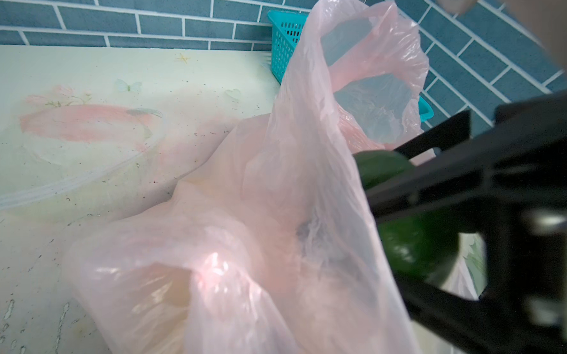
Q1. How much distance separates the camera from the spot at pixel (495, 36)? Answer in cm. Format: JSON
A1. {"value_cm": 49.4}

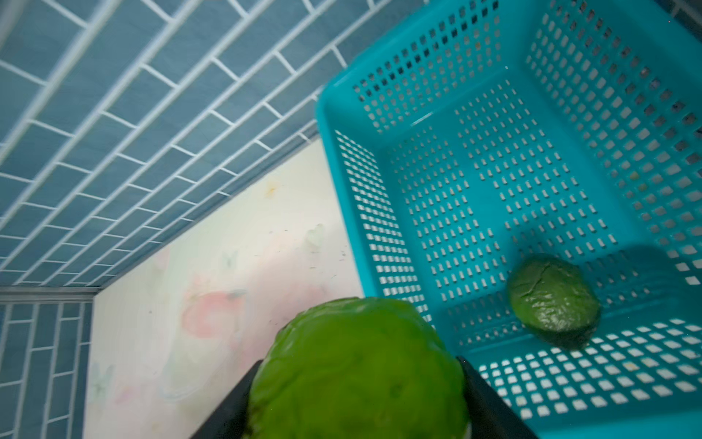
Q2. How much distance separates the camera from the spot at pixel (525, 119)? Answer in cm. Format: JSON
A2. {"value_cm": 28.3}

